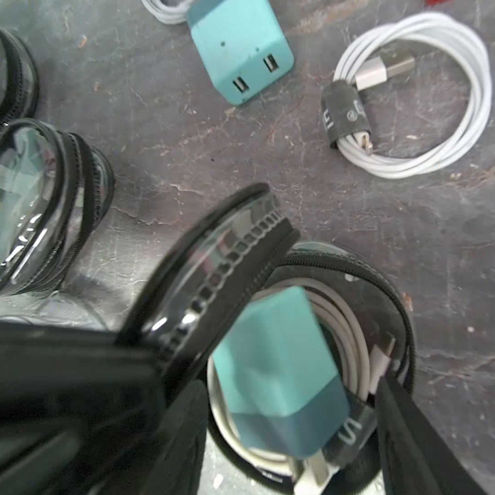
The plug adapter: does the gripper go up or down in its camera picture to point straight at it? up
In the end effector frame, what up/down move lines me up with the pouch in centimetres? 5.2 cm up
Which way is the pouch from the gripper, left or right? left
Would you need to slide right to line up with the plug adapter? nope
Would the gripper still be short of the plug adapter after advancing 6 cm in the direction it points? yep
